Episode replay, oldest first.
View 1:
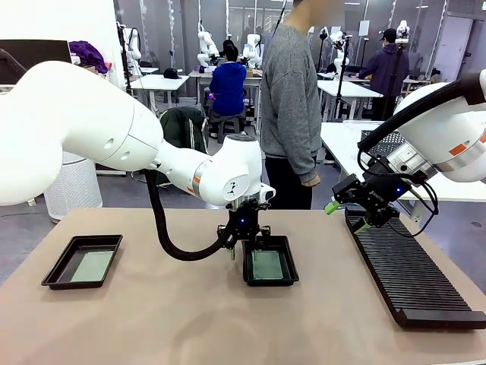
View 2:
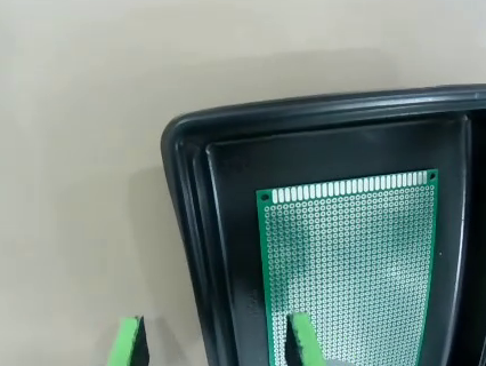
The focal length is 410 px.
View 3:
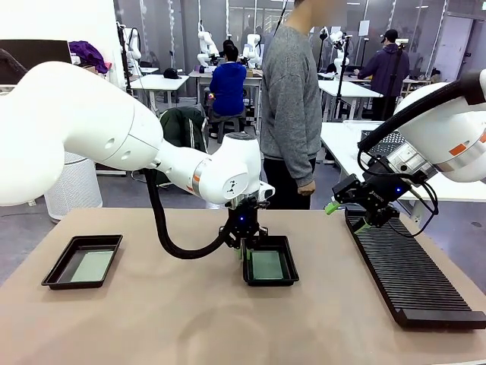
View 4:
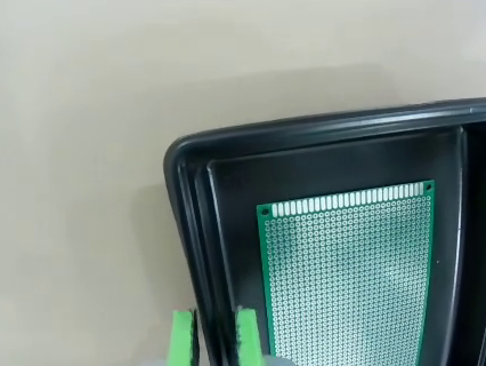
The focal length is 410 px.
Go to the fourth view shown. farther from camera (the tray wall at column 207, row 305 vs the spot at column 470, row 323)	The spot at column 470, row 323.
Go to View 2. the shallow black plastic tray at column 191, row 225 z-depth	12.9 centimetres.
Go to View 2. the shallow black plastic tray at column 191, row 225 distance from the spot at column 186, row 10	7.8 centimetres.
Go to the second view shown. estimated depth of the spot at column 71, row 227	15.4 centimetres.
